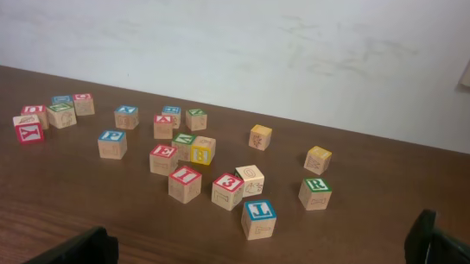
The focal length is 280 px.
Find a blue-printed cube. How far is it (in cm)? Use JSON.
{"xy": [113, 141], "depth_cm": 39.6}
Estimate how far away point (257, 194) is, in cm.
38.1
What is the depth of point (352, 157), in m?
0.52
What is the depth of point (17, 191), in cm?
32.9
